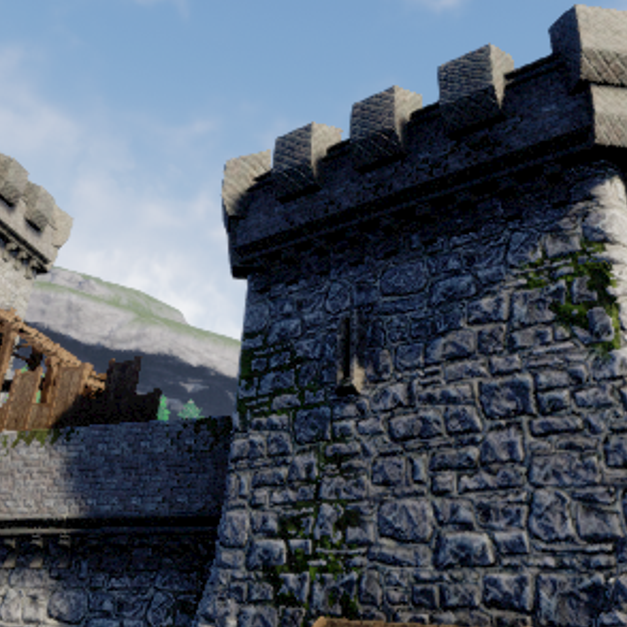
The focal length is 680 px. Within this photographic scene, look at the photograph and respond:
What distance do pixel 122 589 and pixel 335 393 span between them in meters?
8.94

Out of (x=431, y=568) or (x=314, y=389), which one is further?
(x=314, y=389)

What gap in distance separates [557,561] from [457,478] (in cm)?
225

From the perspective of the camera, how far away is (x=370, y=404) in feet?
48.2

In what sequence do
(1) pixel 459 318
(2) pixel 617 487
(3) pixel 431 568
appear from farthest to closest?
(1) pixel 459 318
(3) pixel 431 568
(2) pixel 617 487

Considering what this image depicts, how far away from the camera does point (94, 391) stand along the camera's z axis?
918 inches

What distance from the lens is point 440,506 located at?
510 inches

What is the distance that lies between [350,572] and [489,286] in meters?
6.15

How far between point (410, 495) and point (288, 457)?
131 inches

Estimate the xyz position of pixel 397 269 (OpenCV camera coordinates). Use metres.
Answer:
(1.96, -1.04, 15.27)

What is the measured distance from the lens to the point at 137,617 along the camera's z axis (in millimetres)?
19248

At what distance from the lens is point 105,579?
20.1 meters

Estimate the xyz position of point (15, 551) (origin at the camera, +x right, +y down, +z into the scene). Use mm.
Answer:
(-8468, 6691, 21508)

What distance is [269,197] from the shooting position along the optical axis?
719 inches

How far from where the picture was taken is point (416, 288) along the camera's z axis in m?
14.8

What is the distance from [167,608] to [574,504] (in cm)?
1183

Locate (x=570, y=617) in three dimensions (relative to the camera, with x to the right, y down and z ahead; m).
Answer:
(4.04, 4.64, 10.97)

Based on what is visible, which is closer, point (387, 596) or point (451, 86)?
point (387, 596)

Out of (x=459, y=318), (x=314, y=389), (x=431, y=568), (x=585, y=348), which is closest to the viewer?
(x=585, y=348)

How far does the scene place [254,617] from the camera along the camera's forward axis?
15028mm

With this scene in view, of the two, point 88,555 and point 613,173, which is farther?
point 88,555

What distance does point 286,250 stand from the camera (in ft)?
56.8

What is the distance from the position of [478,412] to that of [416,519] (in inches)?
90.1
